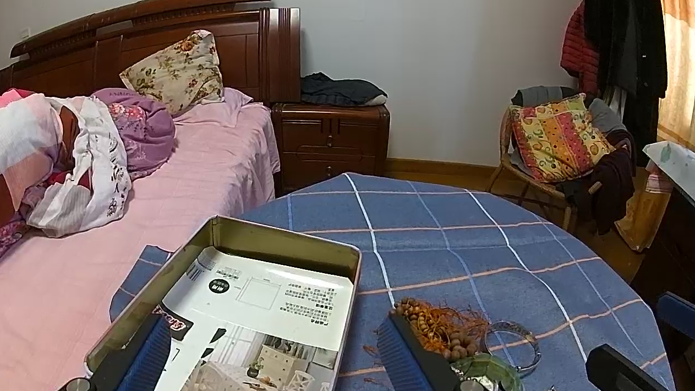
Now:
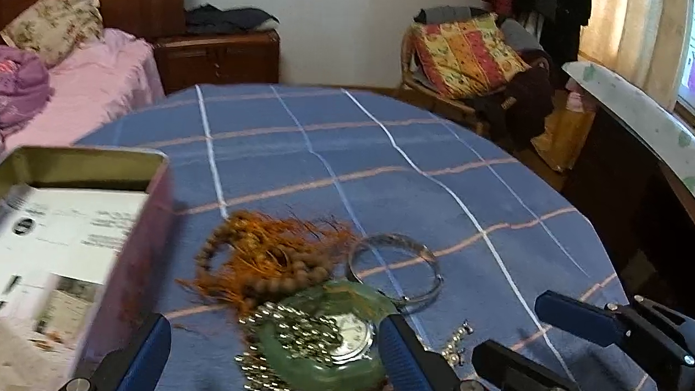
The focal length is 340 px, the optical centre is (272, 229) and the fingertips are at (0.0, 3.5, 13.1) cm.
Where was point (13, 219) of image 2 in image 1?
[207, 278]
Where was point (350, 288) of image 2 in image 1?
[489, 359]
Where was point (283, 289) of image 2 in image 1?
[447, 358]
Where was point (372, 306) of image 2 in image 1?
[505, 373]
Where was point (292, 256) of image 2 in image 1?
[451, 335]
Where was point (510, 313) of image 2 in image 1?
[583, 383]
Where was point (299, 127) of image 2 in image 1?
[438, 226]
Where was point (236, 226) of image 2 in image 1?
[410, 310]
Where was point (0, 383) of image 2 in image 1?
out of view
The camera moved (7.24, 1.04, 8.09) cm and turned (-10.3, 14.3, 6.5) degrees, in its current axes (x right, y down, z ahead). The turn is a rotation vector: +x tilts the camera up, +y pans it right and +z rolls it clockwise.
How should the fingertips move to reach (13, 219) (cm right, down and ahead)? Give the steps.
Match in image 1: (207, 278)
Lens distortion: too large to triangulate
Depth ≈ 21.4 cm
Right of the camera ≈ -20.8 cm
Down from the camera ≈ -0.8 cm
From the fingertips = (right, down, depth) − fingertips = (-20.8, -0.8, 21.4) − (0.0, 3.5, 13.1) = (-20.8, -4.3, 8.3) cm
Between the fingers? no
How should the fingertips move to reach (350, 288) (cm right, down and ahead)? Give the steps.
Match in image 1: (489, 359)
Lens distortion: too large to triangulate
Depth ≈ 16.3 cm
Right of the camera = (x − centre x) × depth ÷ focal length = (350 − 272) × 16.3 ÷ 340 = 3.7 cm
Down from the camera = (y − centre y) × depth ÷ focal length = (288 − 229) × 16.3 ÷ 340 = 2.8 cm
From the fingertips = (right, down, depth) − fingertips = (3.7, 2.8, 16.3) − (0.0, 3.5, 13.1) = (3.7, -0.7, 3.2) cm
Between the fingers? no
